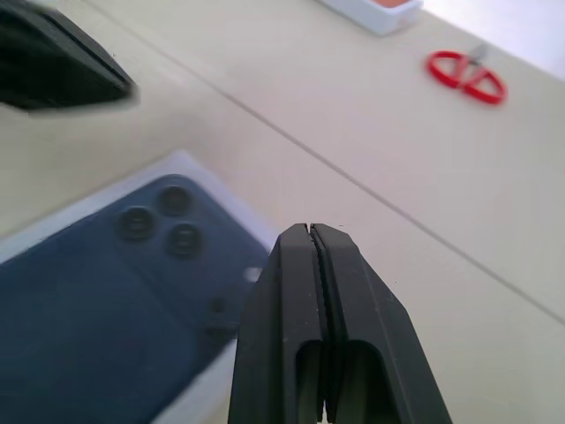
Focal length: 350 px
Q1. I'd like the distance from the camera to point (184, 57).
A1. Around 11.0 inches.

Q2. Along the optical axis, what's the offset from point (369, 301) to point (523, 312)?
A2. Around 5.8 inches.

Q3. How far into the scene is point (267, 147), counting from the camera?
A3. Around 9.5 inches.

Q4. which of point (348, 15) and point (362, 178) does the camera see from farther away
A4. Point (348, 15).

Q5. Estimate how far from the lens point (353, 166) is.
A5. Around 9.9 inches.

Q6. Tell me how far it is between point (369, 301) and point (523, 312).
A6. Around 8.0 inches.

